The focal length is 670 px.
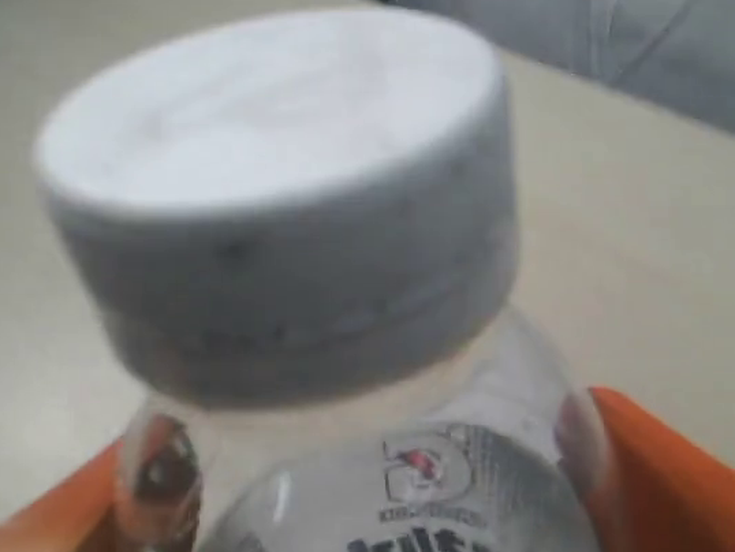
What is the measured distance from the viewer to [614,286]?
18.37 inches

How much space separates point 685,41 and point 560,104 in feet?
0.37

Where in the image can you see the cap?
(278, 186)

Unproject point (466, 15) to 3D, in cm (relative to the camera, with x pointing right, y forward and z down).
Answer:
(10.6, 71.8, -27.9)

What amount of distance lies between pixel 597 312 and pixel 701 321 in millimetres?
66

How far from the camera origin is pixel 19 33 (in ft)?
2.29

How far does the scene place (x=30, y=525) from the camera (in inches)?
3.20

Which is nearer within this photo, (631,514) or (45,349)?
(631,514)

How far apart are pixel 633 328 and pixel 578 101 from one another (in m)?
0.26

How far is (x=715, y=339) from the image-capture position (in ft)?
1.43

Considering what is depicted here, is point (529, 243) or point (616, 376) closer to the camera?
point (616, 376)

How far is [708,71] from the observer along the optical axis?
0.57m

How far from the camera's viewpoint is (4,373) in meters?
0.43

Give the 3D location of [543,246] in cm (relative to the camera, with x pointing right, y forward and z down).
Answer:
(13.0, 49.4, -2.2)

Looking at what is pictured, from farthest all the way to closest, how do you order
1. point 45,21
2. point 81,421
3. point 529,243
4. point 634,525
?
point 45,21
point 529,243
point 81,421
point 634,525

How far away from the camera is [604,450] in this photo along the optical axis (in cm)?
10.6

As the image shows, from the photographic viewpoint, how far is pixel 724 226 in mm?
500

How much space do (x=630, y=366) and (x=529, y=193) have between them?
0.17 m
